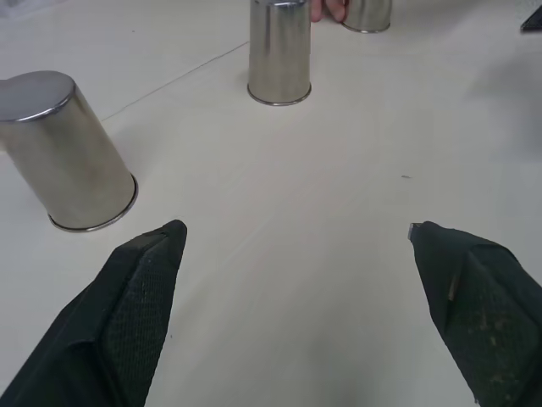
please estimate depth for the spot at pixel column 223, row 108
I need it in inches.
12 inches
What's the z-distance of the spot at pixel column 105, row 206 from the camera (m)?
0.21 metres
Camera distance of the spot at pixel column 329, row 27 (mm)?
397 millimetres
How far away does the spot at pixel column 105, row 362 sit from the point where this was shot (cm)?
6 centimetres
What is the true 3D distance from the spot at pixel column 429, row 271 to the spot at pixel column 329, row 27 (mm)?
386 millimetres
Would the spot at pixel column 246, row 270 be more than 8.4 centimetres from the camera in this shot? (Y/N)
Y
